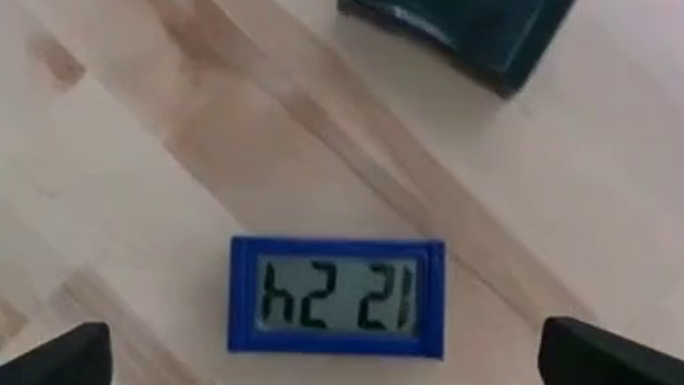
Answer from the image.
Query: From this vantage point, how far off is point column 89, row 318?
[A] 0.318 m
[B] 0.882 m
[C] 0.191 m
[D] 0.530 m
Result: [C] 0.191 m
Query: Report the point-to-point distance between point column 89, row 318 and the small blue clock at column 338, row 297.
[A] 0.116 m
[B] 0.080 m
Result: [B] 0.080 m
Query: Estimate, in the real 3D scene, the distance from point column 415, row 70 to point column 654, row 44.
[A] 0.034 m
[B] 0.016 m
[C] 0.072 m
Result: [C] 0.072 m
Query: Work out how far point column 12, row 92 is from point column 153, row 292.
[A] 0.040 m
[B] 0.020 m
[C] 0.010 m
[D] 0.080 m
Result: [D] 0.080 m
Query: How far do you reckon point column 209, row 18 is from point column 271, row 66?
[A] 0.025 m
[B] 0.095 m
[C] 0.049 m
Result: [A] 0.025 m
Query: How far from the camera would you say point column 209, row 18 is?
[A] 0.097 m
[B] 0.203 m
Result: [B] 0.203 m
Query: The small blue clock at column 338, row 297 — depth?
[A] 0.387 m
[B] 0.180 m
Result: [B] 0.180 m
